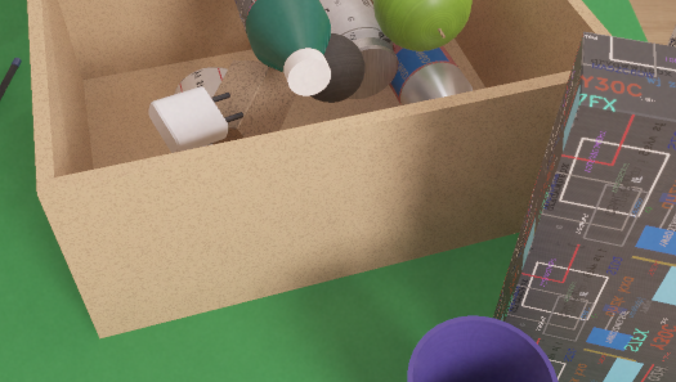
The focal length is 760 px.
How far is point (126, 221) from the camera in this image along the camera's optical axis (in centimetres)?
48.6

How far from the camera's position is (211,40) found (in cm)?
75.9

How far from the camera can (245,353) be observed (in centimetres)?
57.0

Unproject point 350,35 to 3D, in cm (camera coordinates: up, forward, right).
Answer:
(13.4, 65.2, 1.1)

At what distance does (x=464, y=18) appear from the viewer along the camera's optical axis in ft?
2.079

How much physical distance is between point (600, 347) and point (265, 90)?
292 mm

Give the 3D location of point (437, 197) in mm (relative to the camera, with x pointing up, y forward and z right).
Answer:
(-5, 568, 74)

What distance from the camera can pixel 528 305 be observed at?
1.518 ft

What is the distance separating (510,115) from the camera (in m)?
0.520

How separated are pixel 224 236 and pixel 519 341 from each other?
8.11 inches

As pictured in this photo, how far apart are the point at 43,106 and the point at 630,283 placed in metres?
0.372

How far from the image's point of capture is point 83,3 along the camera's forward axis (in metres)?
0.685

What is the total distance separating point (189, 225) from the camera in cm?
50.7

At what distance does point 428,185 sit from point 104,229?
22.5 centimetres
